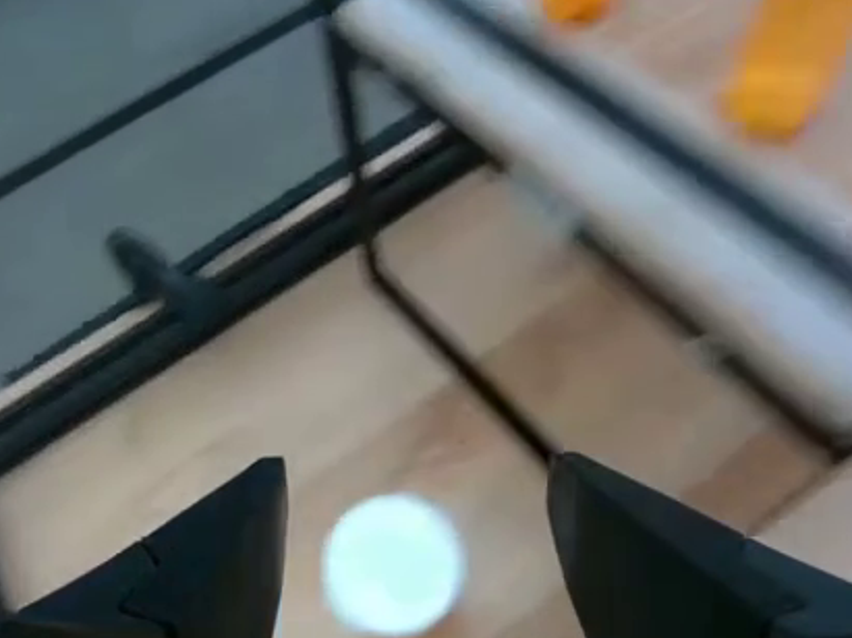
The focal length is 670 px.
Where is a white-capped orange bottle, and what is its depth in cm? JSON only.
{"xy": [394, 566], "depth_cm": 21.6}
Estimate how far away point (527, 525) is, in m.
0.285
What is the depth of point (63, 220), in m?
1.568
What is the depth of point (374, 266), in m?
0.349
